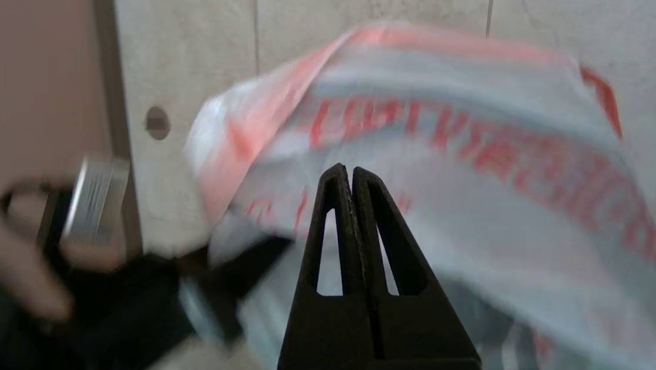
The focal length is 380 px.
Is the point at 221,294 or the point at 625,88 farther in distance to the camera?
the point at 625,88

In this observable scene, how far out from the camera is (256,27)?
527mm

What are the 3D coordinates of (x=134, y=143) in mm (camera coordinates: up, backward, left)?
(78, -702, 366)

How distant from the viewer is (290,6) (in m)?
0.497

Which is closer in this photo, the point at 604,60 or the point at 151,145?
the point at 604,60

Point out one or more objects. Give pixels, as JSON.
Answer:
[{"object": "bag", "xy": [472, 156]}]

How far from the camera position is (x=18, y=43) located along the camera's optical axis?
54.0cm

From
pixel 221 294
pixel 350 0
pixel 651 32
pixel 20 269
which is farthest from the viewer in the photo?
pixel 20 269

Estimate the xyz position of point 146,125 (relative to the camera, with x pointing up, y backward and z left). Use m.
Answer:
(0.107, -0.676, 0.329)

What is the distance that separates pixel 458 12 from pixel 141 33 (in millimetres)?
510

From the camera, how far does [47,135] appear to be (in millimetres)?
589

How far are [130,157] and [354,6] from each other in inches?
20.28

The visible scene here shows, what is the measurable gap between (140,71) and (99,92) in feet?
0.269

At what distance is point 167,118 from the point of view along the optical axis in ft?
2.123

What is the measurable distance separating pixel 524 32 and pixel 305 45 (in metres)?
0.259

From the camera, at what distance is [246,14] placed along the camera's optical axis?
529 millimetres

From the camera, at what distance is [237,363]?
27.60 inches

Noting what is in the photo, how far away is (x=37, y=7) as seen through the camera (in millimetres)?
556
